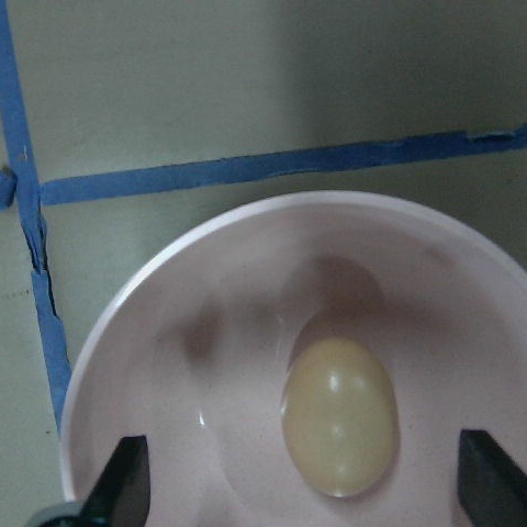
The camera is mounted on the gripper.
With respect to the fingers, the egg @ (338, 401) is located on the right.
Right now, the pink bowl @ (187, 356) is 5.9 centimeters from the gripper tips.
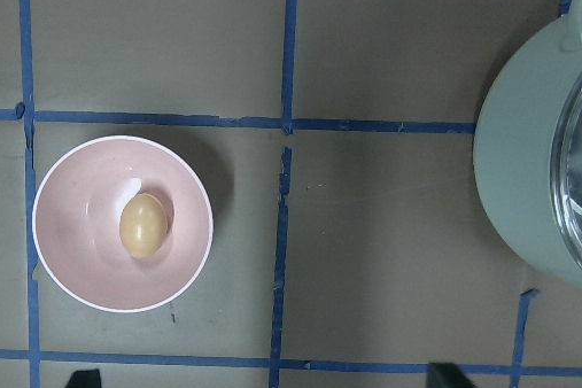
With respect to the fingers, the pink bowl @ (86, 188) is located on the left.
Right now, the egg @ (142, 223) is 32.2 centimeters from the gripper tips.
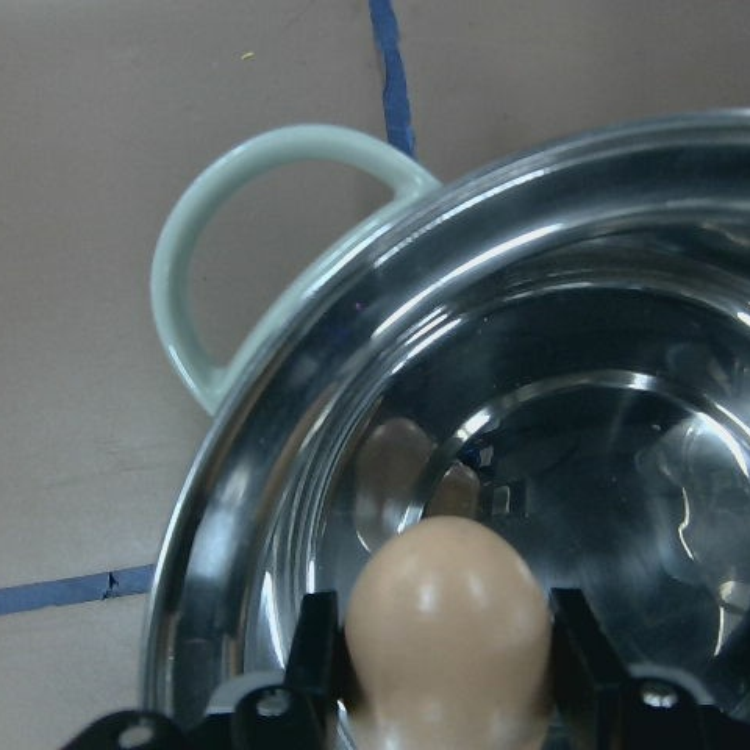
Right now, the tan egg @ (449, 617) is 2.8 centimeters from the gripper tips.
